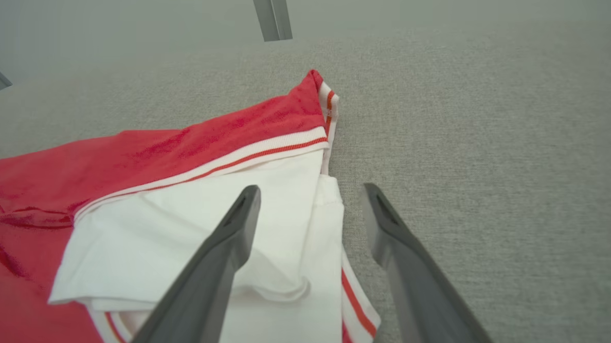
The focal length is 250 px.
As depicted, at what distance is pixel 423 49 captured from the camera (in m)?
0.260

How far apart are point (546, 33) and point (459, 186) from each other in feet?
0.803

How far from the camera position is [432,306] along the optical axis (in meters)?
0.062

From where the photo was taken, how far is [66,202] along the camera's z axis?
16.5cm

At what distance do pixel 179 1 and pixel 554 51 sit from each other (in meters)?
0.702

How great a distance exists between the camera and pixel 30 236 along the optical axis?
16.5cm

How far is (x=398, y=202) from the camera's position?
147 millimetres

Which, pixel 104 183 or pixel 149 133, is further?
pixel 149 133

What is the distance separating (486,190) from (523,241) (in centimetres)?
3.1

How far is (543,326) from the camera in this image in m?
0.102

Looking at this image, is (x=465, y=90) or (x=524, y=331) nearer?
(x=524, y=331)

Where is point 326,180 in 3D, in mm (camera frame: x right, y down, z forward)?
(12, 6, 151)

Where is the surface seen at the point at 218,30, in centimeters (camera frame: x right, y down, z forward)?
(-21.8, -35.6, 62.7)

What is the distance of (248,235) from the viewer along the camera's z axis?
0.286 feet

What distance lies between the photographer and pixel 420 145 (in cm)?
17.1

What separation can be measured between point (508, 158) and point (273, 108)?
15.2 centimetres

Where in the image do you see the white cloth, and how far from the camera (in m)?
(178, 234), 0.129 m

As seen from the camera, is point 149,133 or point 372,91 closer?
point 149,133
